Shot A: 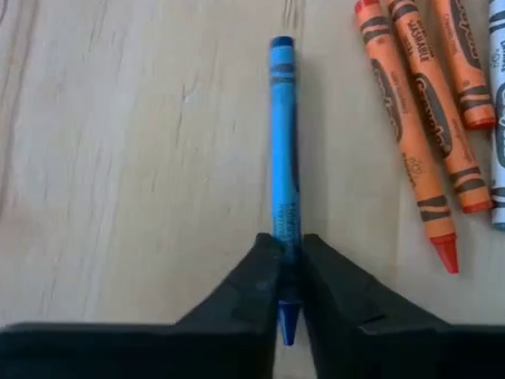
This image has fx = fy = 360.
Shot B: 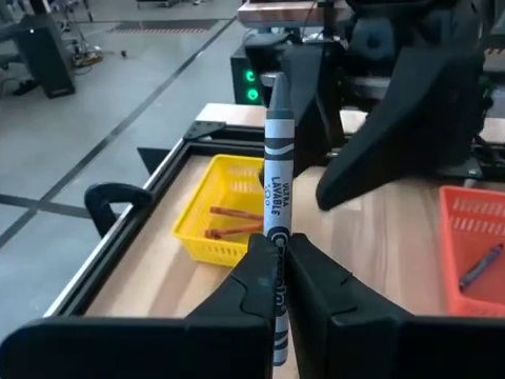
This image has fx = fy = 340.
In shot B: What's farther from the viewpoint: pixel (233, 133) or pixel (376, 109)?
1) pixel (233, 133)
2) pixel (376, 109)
1) pixel (233, 133)
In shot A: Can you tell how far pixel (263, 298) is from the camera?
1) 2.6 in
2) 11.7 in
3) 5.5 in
1) 2.6 in
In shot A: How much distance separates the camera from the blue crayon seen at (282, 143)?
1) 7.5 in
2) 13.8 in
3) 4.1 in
3) 4.1 in
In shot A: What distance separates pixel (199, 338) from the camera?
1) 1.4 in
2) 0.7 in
1) 1.4 in
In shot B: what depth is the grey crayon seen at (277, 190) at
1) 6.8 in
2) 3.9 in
2) 3.9 in
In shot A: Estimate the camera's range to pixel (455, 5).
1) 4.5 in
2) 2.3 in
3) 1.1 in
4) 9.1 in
1) 4.5 in
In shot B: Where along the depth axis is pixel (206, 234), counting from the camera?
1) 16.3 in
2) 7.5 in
1) 16.3 in
